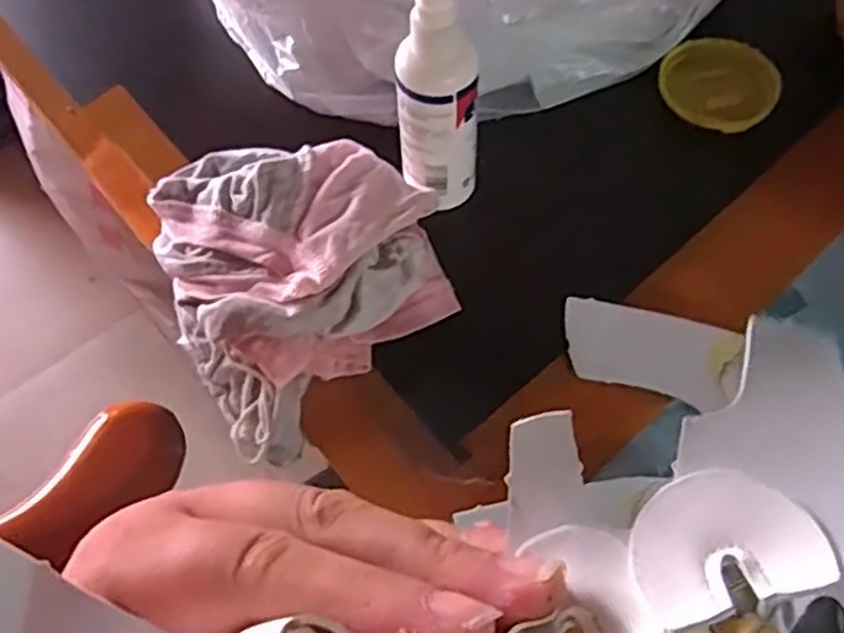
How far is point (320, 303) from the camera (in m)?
0.33
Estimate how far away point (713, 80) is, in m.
0.43
